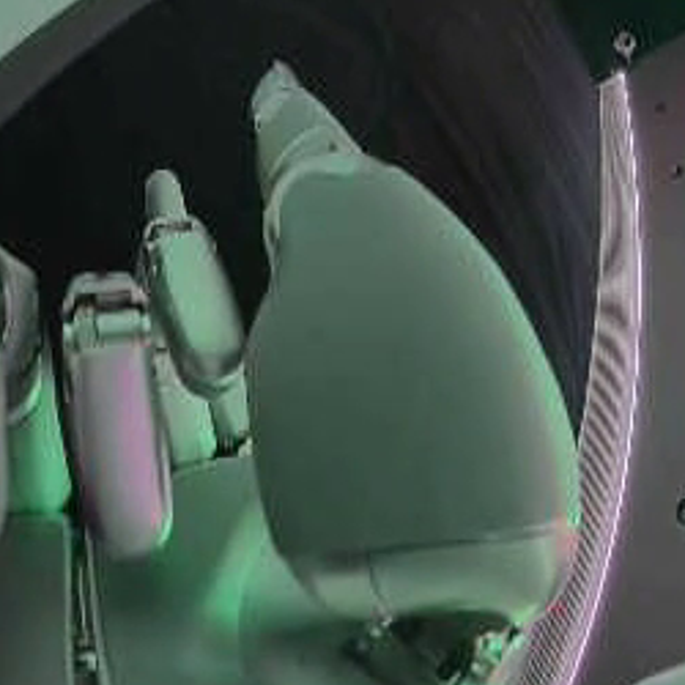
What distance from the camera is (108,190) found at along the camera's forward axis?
25.8cm

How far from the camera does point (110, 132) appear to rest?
252mm

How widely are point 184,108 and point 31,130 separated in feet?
0.496

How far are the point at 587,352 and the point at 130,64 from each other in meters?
2.170

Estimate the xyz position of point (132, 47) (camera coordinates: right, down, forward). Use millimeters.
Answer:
(-187, -209, 247)

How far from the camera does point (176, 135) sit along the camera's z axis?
0.301m

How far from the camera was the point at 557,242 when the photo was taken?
1.459m

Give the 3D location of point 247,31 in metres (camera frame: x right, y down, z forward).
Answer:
(-0.101, -0.283, 0.343)

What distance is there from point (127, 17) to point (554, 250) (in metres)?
1.631

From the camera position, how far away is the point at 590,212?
6.109 ft

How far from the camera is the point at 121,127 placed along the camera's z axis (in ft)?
0.847

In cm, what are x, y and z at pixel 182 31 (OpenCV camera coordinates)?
(-15.5, -24.5, 28.1)

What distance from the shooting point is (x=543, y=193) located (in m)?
1.344

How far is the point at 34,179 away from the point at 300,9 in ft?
1.231

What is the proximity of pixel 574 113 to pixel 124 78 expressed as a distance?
232.1 centimetres

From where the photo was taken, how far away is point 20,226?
8.07 inches

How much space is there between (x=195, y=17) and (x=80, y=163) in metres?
0.176

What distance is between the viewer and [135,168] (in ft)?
0.905
